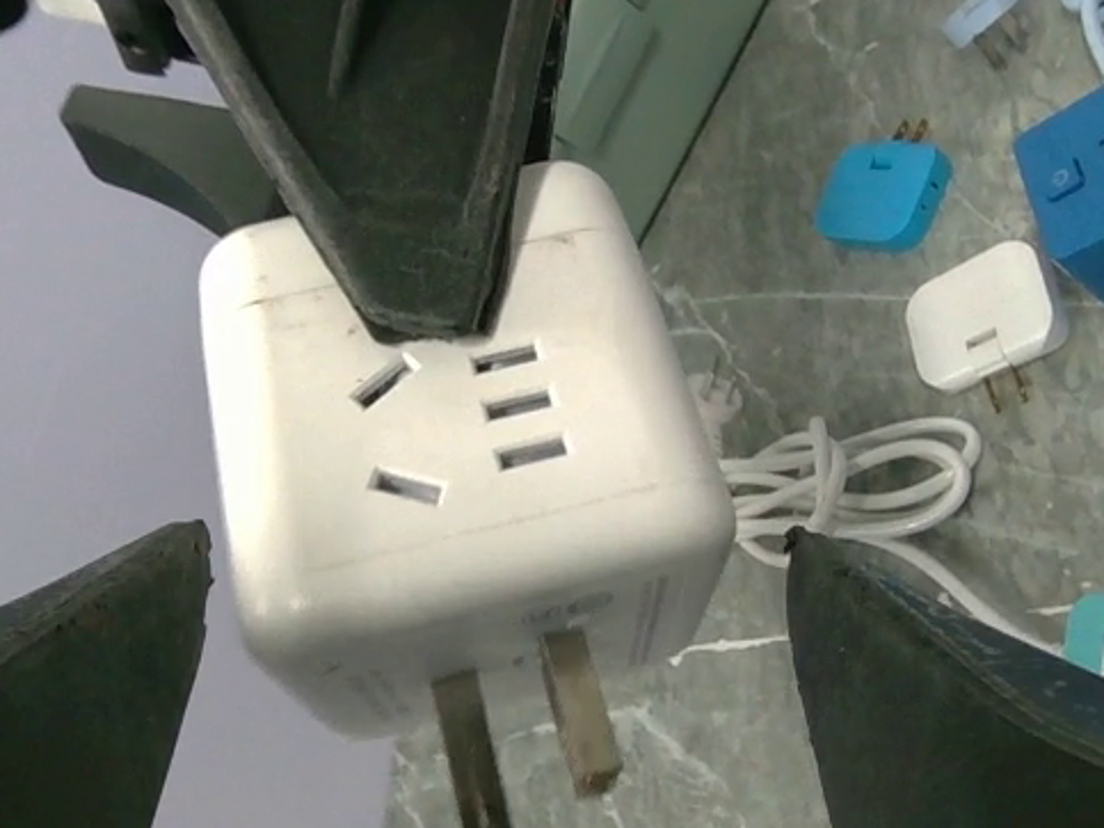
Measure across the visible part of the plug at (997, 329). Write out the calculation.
True span ≈ 6.6 cm
Endpoints: (917, 370), (1058, 299)
Span in the image = √((1058 − 917)² + (370 − 299)²) = 158 px
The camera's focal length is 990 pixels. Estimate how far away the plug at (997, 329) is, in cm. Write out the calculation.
Depth = focal length × true span / span in the image = 990 × 6.6 / 158 = 41.4 cm
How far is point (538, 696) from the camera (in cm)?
13.6
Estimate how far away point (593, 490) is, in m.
0.11
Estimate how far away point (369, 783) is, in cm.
73.3
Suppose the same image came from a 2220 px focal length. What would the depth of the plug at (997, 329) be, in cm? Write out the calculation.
Depth = focal length × true span / span in the image = 2220 × 6.6 / 158 = 92.7 cm
